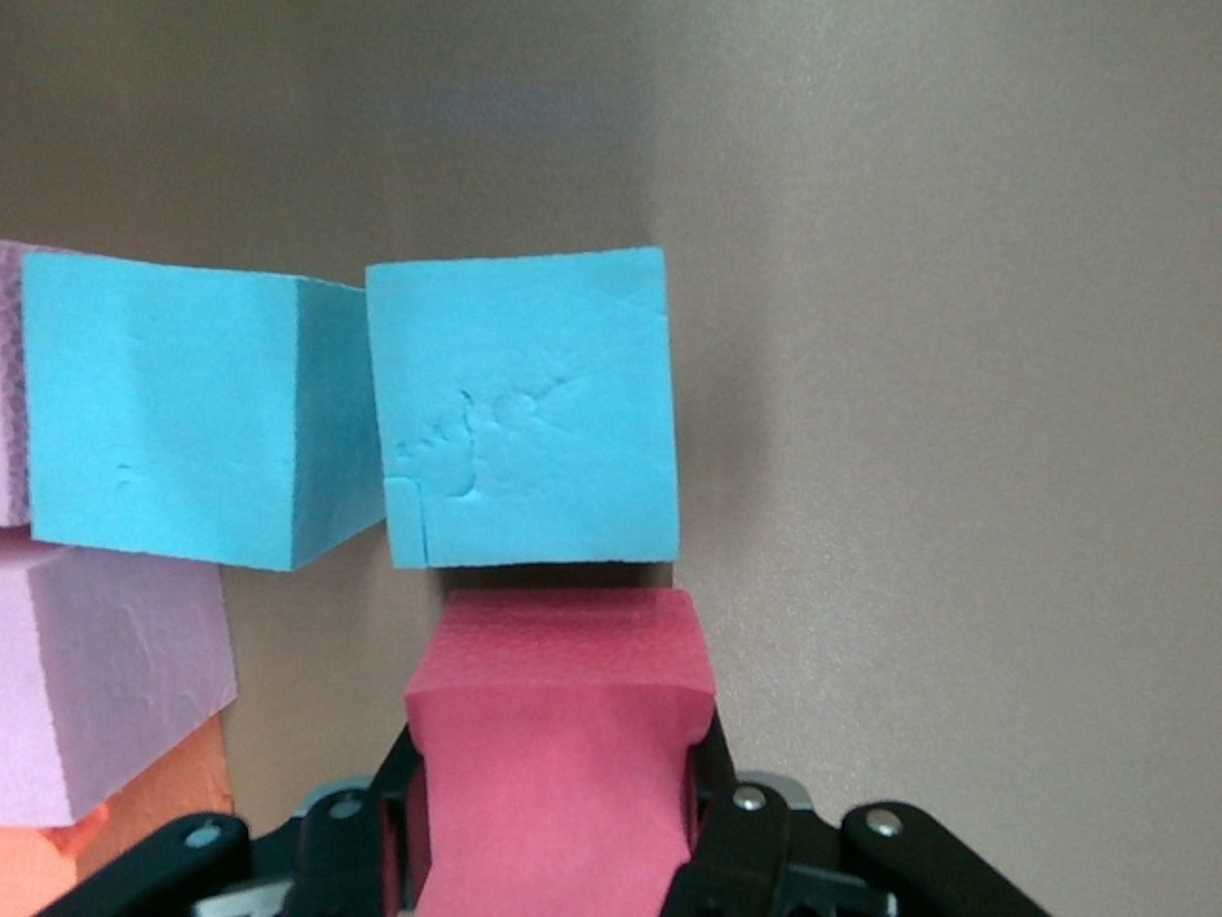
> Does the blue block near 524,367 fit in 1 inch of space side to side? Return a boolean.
false
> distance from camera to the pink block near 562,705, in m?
~0.132 metres
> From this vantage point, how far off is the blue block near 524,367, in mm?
~144 millimetres
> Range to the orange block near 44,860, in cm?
~16.9 centimetres
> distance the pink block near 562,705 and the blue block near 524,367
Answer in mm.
~63 millimetres
